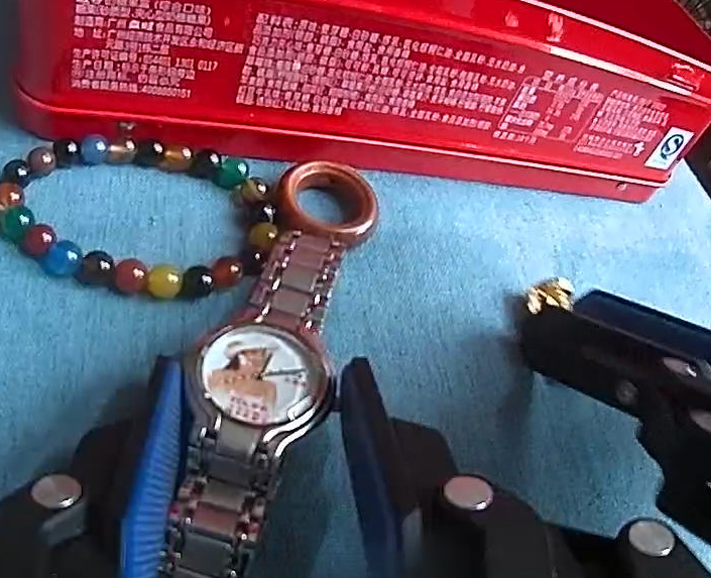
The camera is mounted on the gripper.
Operator: In this picture, how far from the camera is the spot at pixel (x=311, y=409)?
Robot: Estimated at 11.5 cm.
Operator: camera to the spot at pixel (x=384, y=52) distance pls
Robot: The camera is 15.1 cm from the spot at pixel (x=384, y=52).
Operator: What's the camera's distance to the spot at pixel (x=380, y=79)?
Robot: It's 15.9 cm away.
Operator: What depth would a depth sensor at the camera report for the spot at pixel (x=502, y=53)?
Robot: Depth: 16.0 cm.
